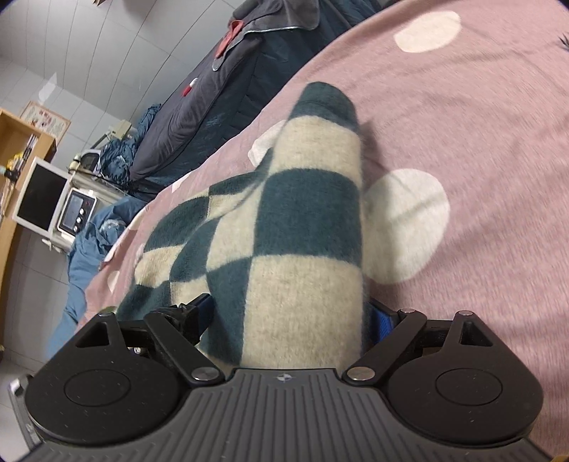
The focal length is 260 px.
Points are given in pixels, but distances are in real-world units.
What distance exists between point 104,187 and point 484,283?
1333 millimetres

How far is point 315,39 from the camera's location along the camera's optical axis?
0.537 meters

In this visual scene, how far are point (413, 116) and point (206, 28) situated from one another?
4.865ft

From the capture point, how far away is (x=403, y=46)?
0.177 meters

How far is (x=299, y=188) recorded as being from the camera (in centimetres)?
10.7

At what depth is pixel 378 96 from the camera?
7.31 inches

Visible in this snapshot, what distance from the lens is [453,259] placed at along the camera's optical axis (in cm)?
10.2

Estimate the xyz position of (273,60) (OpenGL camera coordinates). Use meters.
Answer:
(-0.039, 0.463, -0.578)

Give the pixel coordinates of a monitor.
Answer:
[46,203]

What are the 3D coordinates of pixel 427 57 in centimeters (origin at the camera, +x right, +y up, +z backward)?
(11.3, 14.6, -15.4)

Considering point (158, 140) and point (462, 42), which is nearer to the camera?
point (462, 42)

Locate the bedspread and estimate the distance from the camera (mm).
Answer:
(462, 125), 123 mm

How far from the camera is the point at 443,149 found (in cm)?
13.0

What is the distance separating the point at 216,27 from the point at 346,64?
4.344ft

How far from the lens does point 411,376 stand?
54 mm

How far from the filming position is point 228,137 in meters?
0.909

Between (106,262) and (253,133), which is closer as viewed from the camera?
(253,133)

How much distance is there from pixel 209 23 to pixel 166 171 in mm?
854

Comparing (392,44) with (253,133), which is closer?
(392,44)
